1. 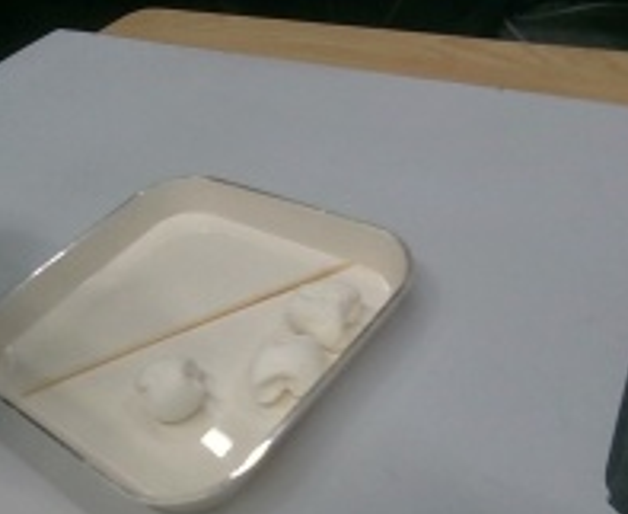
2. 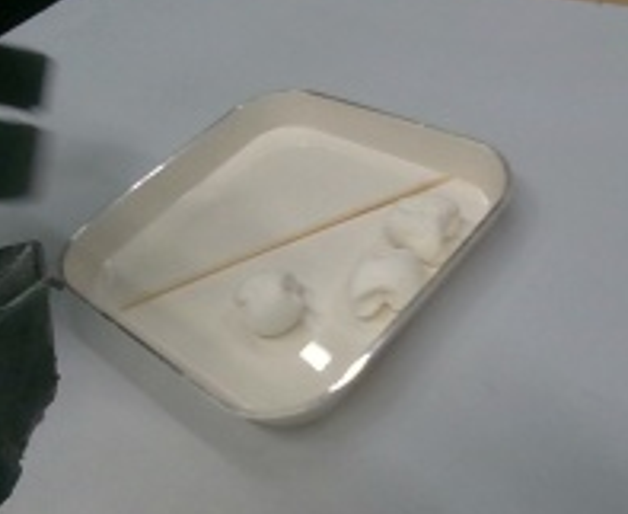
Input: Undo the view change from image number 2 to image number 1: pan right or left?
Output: left
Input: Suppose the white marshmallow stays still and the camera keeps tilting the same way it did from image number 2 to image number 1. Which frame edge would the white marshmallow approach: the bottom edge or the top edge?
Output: the bottom edge
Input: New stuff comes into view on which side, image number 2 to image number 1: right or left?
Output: right
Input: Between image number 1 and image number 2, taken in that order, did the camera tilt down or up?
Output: down
